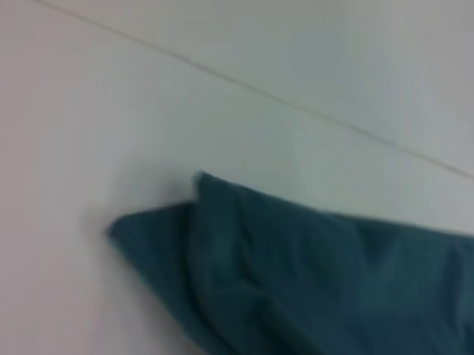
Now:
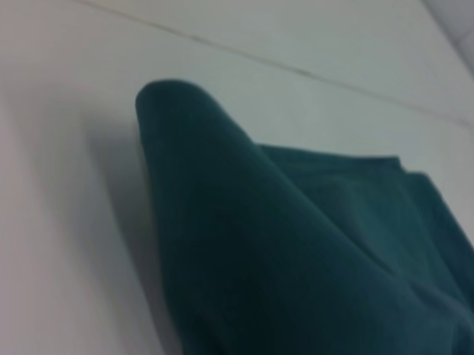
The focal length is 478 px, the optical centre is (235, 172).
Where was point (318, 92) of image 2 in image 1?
out of view
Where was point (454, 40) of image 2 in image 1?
out of view
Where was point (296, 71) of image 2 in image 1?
[455, 164]
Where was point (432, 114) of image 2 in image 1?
out of view
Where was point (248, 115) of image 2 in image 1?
[422, 204]
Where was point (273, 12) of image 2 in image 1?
[436, 110]
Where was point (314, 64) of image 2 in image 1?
[469, 159]
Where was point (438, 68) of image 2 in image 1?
out of view
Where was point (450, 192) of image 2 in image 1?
out of view
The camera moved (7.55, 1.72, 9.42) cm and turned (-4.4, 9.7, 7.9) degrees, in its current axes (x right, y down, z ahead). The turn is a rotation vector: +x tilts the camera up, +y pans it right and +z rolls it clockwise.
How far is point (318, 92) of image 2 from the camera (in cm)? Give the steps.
In image 1: out of view, so can't triangulate
Depth ≈ 40.6 cm
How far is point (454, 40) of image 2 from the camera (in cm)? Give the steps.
In image 1: out of view, so can't triangulate
Depth ≈ 81.8 cm
